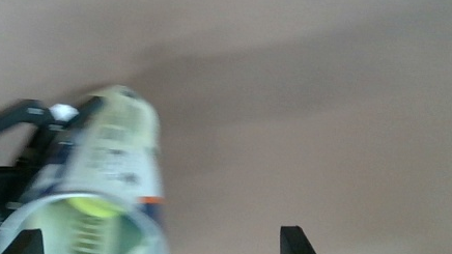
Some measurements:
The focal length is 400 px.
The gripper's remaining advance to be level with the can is 4.1 cm.
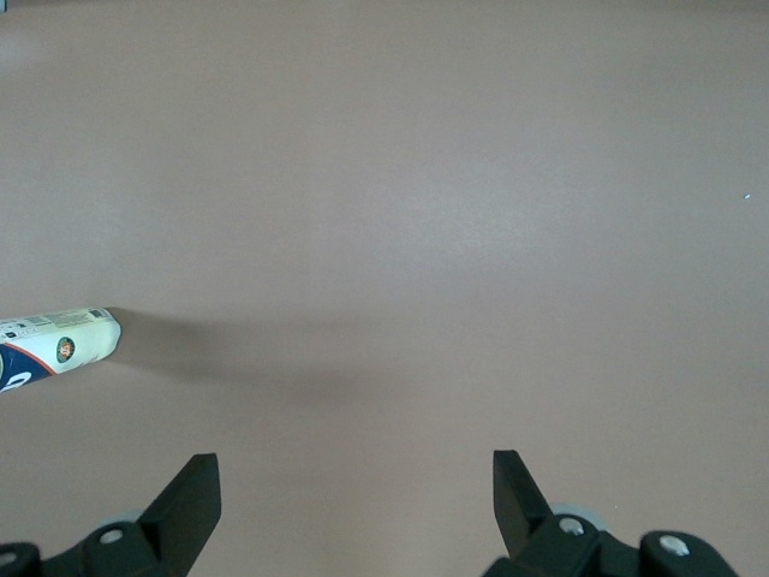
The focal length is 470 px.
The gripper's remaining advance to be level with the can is 29.8 cm.
